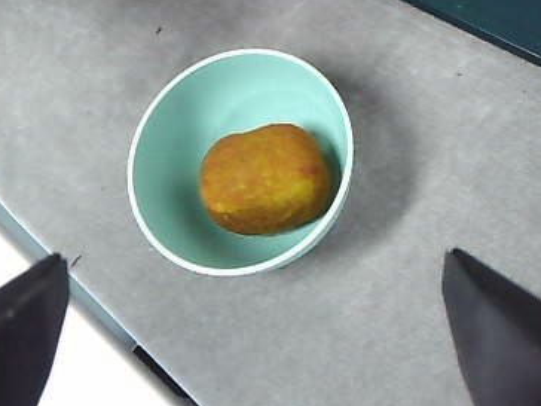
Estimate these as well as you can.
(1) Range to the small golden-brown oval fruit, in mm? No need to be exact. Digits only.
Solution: 336
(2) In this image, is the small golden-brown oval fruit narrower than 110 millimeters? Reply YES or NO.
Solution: YES
